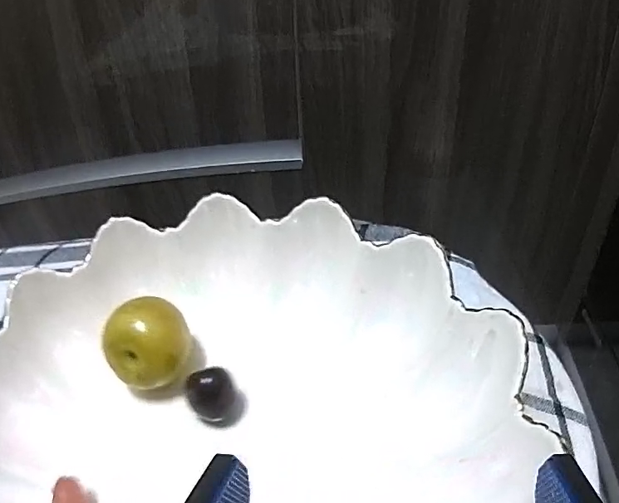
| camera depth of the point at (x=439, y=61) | 52.2cm |
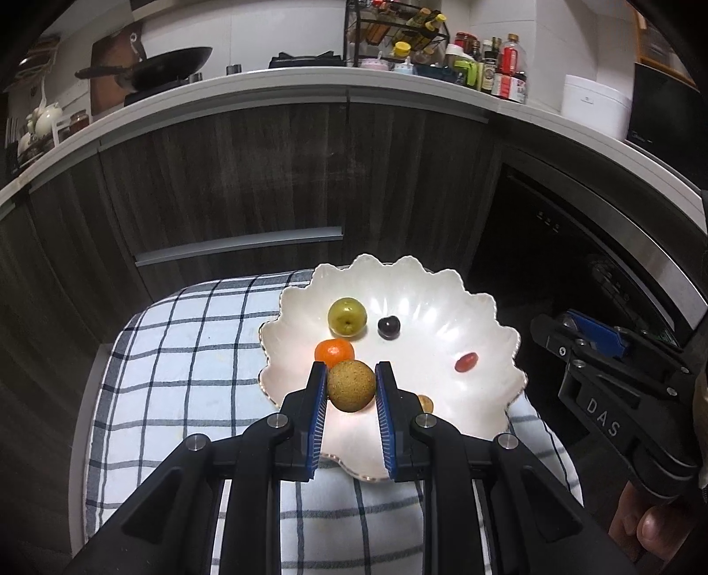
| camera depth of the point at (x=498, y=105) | 45.4cm |
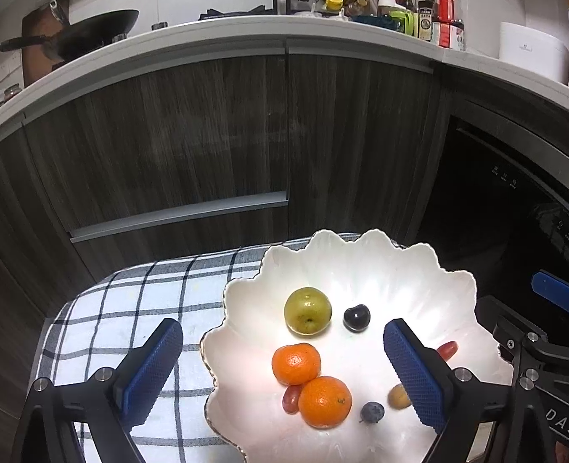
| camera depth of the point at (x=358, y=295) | 28.7cm |
